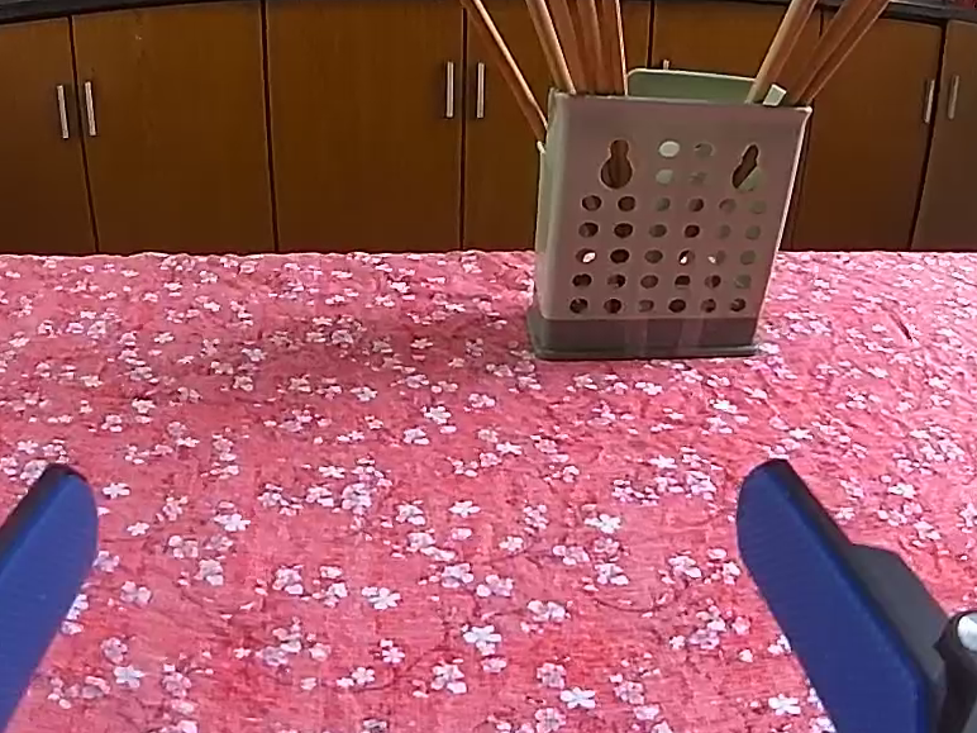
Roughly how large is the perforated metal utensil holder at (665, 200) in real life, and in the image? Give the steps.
Actual size ≈ 15.6 cm
Edge pixels: (656, 358), (680, 72)
Size in the image = √((680 - 656)² + (358 - 72)²) = 287 px
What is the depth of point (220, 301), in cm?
46.4
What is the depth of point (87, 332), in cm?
42.7
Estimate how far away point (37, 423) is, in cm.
34.3
